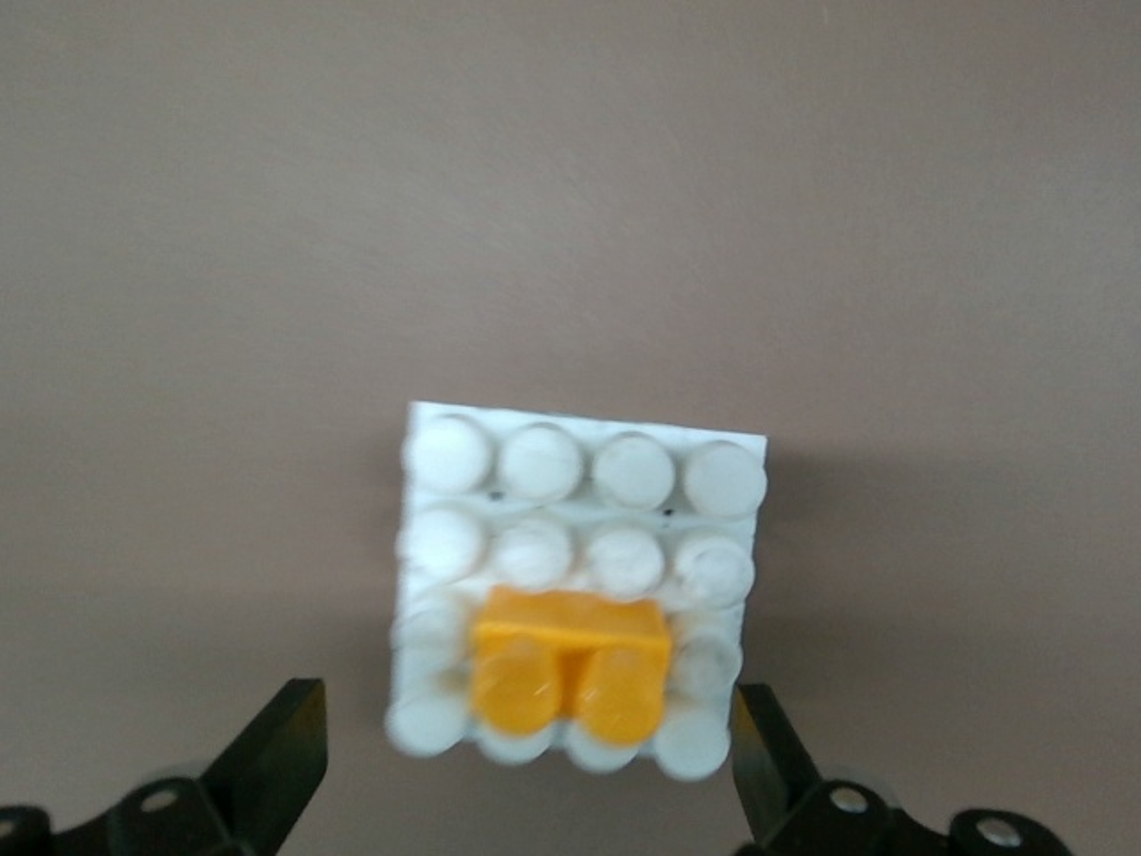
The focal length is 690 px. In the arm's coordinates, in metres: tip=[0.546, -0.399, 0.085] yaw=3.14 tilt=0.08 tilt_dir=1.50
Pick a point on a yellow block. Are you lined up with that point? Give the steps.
Yellow block: pixel (571, 664)
Spot straight below the gripper: (547, 579)
Error right in the image ≈ 0.008 m
Error up in the image ≈ -0.019 m
Image right, in the arm's axes = (cos(yaw), sin(yaw)) = (cos(3.14), sin(3.14)) = (-1.000, 0.002)
Image up, in the arm's axes = (-sin(yaw), cos(yaw)) = (-0.002, -1.000)
Move = error right * image right + error up * image up = 0.008 * (-1.000, 0.002) + (-0.019) * (-0.002, -1.000) = (-0.008, 0.019) m
Target = tip + move = (0.546, -0.399) + (-0.008, 0.019) = (0.538, -0.380) m
Distance to move = sqrt((-0.008)^2 + 0.019^2) = 0.021 m
Lined up (within 0.02 m)? 0.021 >= 0.02, so no
